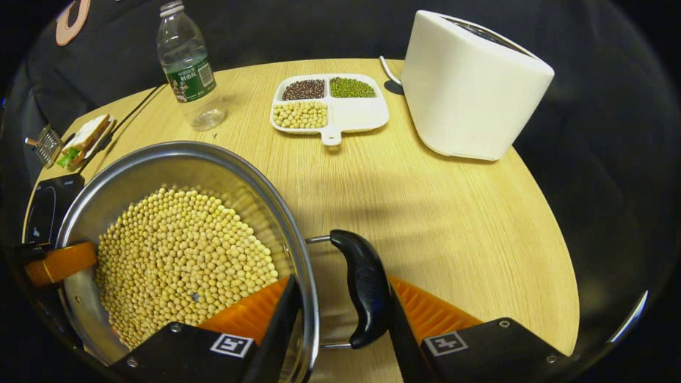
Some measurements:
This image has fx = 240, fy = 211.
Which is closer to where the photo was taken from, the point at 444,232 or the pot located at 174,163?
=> pot located at 174,163
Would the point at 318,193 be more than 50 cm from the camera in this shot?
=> nope
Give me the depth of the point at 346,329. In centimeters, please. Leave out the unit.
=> 15.4
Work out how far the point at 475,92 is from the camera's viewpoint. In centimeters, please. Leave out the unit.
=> 17.0
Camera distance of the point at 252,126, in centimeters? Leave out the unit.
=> 29.7
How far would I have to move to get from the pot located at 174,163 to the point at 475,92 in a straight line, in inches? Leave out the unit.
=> 11.0
